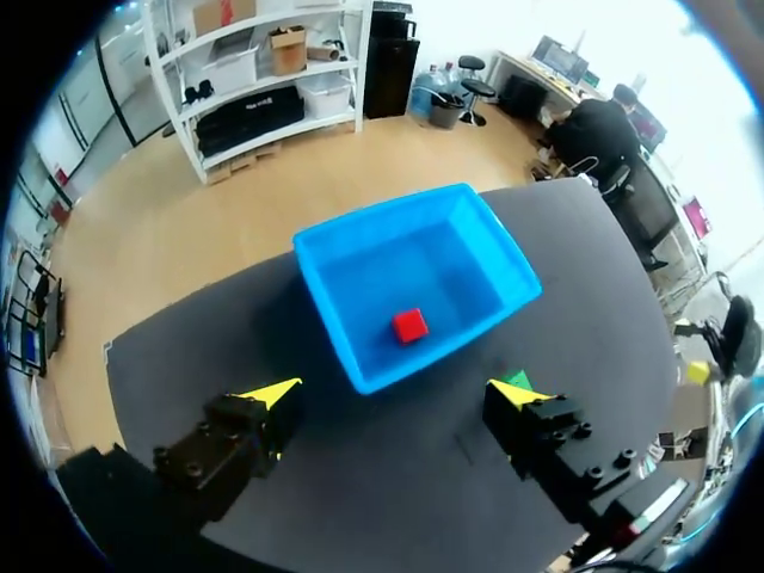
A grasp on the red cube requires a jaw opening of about 3cm.
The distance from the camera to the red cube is 25cm.
